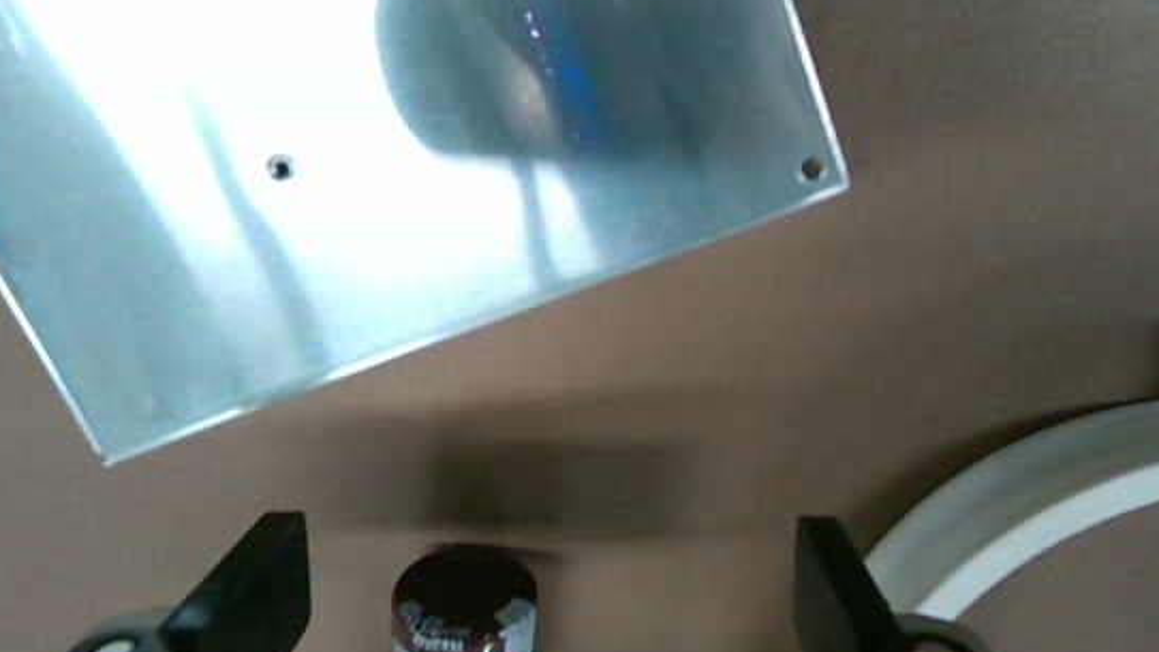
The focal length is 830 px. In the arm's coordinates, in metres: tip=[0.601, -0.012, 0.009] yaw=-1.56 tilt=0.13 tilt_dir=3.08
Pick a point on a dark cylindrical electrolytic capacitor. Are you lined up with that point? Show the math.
Dark cylindrical electrolytic capacitor: pixel (465, 597)
Going straight down, the gripper lands at: (556, 515)
Error right in the image ~ -0.018 m
Error up in the image ~ -0.009 m
Image right, in the arm's axes = (cos(yaw), sin(yaw)) = (cos(-1.56), sin(-1.56)) = (0.011, -1.000)
Image up, in the arm's axes = (-sin(yaw), cos(yaw)) = (1.000, 0.011)
Move = error right * image right + error up * image up = -0.018 * (0.011, -1.000) + (-0.009) * (1.000, 0.011) = (-0.009, 0.018) m
New position = tip + move = (0.601, -0.012) + (-0.009, 0.018) = (0.592, 0.006) m
Distance to move = sqrt((-0.009)**2 + 0.018**2) = 0.02012 m
Lined up (within 0.02 m)? 0.02012 >= 0.02, so no
